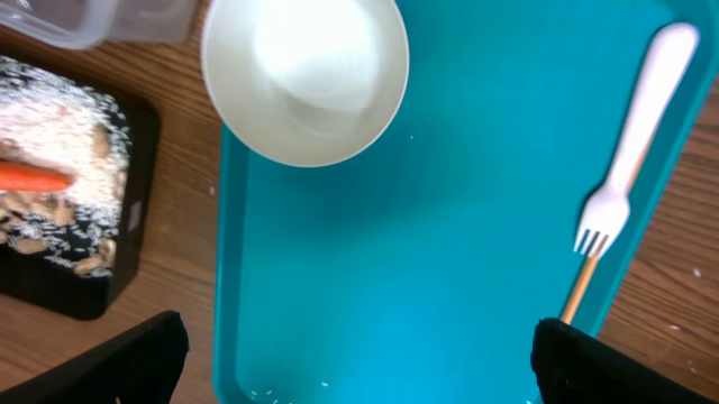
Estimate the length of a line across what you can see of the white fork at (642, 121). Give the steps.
Actual size ≈ 15.5 cm
Endpoints: (588, 255), (683, 23)
Size in pixels = √((683 − 588)² + (255 − 23)²) = 251 px
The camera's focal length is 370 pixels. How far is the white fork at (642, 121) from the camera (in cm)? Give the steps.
Distance from the camera = focal length × actual size / size in pixels = 370 × 15.5 / 251 = 22.8 cm
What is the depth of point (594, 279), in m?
0.272
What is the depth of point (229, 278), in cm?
29.9
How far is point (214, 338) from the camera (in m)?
0.311
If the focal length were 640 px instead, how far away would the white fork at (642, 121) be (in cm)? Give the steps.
Distance from the camera = focal length × actual size / size in pixels = 640 × 15.5 / 251 = 39.5 cm
